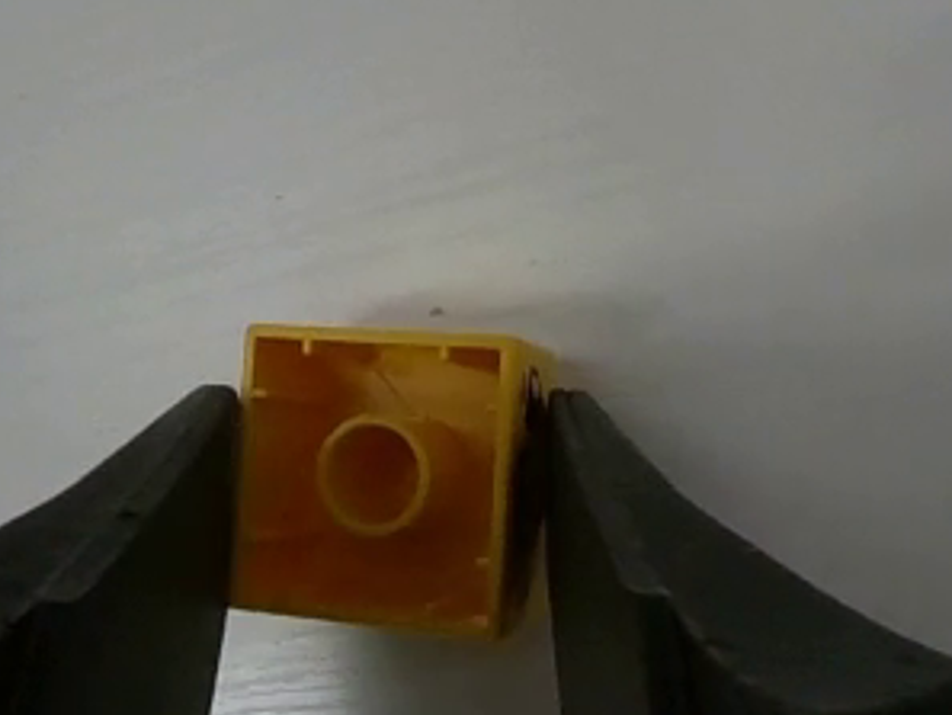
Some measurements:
Operator: I'm curious how wide the orange brick is. No need to be exact. Write numbers in words.
Robot: Three centimetres.
Operator: what depth is the orange brick at
No need to be exact. Write numbers in words.
Robot: Thirteen centimetres.
